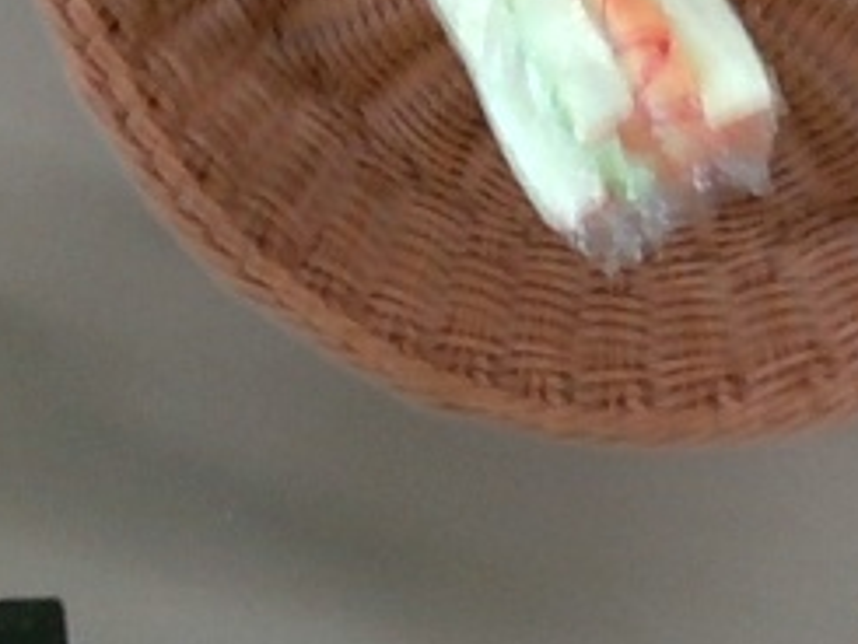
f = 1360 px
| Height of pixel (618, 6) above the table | 11 centimetres. |
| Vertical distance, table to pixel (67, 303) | 0 centimetres. |
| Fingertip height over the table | 23 centimetres. |
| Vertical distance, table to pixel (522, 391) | 5 centimetres. |
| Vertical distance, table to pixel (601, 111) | 12 centimetres. |
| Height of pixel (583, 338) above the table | 4 centimetres. |
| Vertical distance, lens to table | 35 centimetres. |
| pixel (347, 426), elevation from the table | 0 centimetres. |
